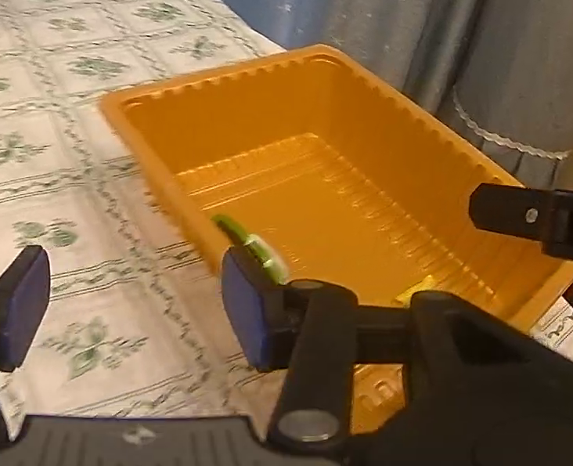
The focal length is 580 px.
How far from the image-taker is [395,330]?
101mm

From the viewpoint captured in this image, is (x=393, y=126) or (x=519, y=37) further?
(x=519, y=37)

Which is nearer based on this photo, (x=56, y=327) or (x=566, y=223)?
(x=566, y=223)

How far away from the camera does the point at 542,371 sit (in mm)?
78

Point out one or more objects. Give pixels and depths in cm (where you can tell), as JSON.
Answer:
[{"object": "green-edged snack pack", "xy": [250, 243]}, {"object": "orange plastic tray", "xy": [309, 84], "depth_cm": 45.2}]

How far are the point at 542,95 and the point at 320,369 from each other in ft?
4.349

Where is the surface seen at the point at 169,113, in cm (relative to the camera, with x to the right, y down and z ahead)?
(-7.7, -7.9, 37.6)

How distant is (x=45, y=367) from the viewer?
0.907 feet

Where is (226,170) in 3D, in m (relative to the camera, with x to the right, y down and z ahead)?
(-0.043, -0.045, 0.422)

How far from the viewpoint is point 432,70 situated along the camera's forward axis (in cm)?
139.5

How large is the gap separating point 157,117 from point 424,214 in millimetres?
202

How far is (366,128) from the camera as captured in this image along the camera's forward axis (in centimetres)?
44.2

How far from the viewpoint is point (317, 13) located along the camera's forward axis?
124.8cm

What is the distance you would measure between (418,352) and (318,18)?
1281 millimetres

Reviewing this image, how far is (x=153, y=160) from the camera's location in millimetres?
315

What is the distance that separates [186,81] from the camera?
0.380 m

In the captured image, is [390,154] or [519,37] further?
[519,37]

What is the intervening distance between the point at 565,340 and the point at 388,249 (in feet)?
0.482
